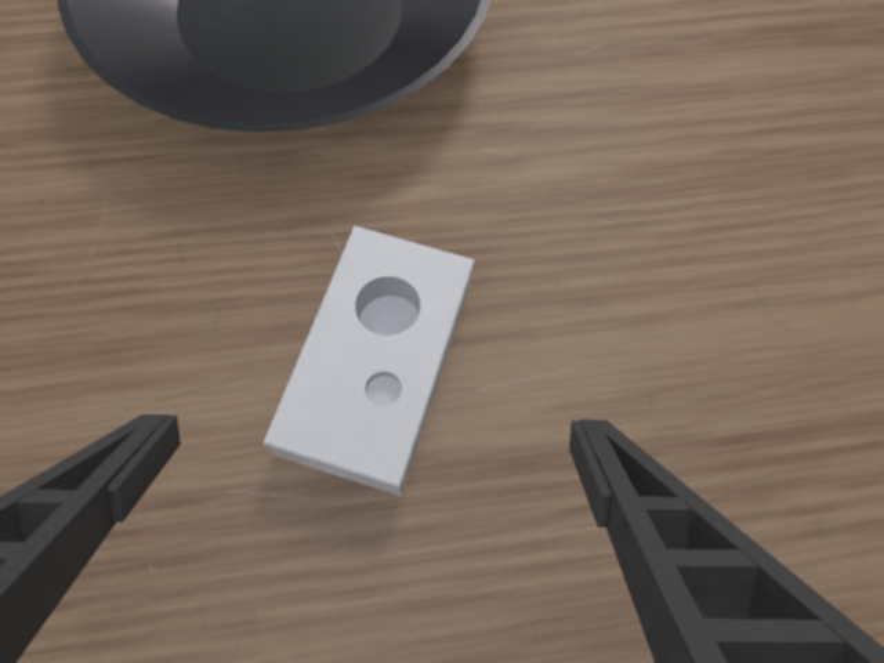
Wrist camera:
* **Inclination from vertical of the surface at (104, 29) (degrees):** 55
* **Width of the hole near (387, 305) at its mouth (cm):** 1.8
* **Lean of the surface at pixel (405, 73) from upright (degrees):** 55
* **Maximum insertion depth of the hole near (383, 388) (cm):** 0.4
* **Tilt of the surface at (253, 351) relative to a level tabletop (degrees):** 0
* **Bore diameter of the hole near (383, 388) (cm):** 0.9
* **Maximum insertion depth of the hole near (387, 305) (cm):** 1.2
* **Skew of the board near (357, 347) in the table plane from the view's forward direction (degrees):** 13
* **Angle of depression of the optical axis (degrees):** 67
